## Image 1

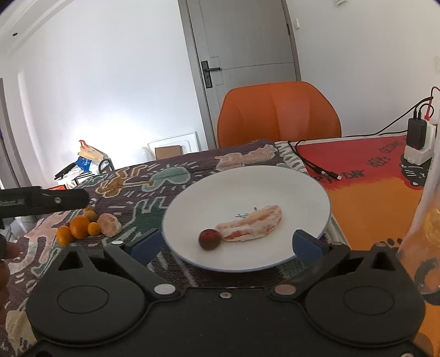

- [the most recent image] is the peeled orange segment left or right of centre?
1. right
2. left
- 2
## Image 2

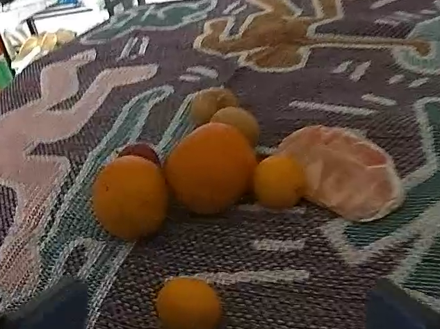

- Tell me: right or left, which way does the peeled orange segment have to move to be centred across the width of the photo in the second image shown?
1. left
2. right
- 1
